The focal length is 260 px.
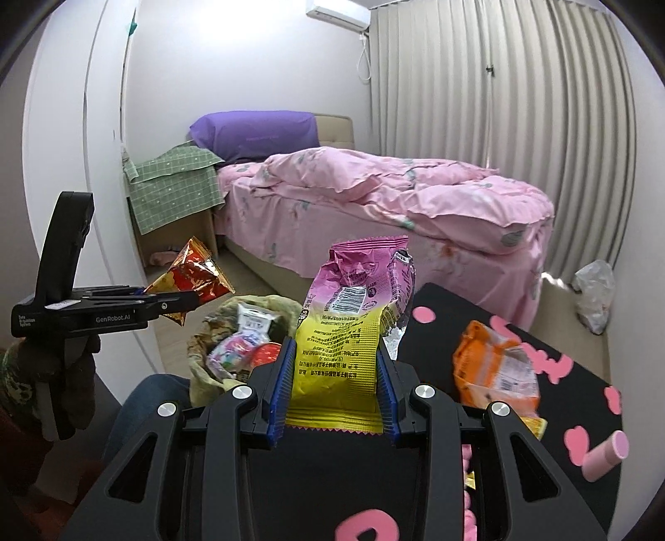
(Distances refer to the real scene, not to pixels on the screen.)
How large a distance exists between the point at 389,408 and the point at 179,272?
22.8cm

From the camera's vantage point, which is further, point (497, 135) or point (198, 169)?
point (497, 135)

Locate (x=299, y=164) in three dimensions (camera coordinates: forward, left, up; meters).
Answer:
(0.858, 0.125, 0.417)

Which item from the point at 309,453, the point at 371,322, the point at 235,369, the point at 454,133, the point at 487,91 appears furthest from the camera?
the point at 454,133

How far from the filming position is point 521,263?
0.456 meters

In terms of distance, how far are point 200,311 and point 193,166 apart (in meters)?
0.910

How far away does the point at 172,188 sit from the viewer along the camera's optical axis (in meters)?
1.314

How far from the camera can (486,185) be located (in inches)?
36.78

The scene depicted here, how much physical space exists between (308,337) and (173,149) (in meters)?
2.022

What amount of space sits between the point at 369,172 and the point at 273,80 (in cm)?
191.3

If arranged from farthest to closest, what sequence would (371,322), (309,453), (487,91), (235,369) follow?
(487,91) → (235,369) → (309,453) → (371,322)

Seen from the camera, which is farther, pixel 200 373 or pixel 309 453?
pixel 200 373

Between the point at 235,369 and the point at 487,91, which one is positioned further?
the point at 487,91

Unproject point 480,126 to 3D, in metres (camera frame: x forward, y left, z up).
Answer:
(1.685, -1.288, 1.338)

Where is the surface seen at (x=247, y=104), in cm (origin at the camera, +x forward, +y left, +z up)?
(171.5, 72.7, 148.1)

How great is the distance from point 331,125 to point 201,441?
8.711 ft

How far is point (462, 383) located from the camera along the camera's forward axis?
0.249 meters

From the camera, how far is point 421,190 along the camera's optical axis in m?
0.596

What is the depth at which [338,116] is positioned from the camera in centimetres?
225.0

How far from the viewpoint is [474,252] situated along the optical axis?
1.614 ft

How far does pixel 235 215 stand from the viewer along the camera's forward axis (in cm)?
145.8

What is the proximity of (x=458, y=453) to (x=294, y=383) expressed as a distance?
0.244 ft

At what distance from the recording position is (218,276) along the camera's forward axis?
0.235m
